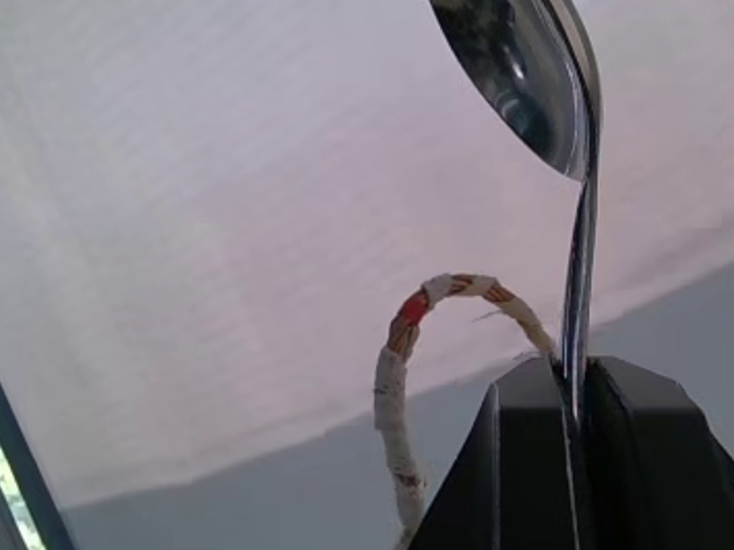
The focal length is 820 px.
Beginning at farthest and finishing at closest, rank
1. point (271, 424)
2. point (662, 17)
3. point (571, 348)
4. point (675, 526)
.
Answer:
point (271, 424), point (662, 17), point (571, 348), point (675, 526)

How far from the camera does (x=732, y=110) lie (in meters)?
0.746

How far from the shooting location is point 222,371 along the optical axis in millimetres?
1011

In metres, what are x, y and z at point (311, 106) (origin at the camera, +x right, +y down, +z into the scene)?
(-0.058, -0.180, 0.901)

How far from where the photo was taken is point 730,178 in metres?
0.755

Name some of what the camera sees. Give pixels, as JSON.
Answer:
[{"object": "spoon handle", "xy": [577, 278]}]

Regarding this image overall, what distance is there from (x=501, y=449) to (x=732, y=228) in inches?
30.33

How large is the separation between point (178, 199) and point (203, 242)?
0.058m

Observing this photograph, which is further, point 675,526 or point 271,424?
point 271,424

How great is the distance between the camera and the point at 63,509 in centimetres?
116.0

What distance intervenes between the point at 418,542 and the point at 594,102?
2.65 inches

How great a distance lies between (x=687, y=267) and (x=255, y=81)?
50.1 centimetres

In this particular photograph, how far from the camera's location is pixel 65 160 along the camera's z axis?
103.5 cm

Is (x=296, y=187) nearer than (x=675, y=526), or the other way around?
(x=675, y=526)

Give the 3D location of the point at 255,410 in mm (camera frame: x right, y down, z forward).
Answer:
(-135, 167, 1006)

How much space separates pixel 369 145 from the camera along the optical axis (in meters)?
0.884

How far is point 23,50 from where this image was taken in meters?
1.020

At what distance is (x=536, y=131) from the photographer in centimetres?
11.7
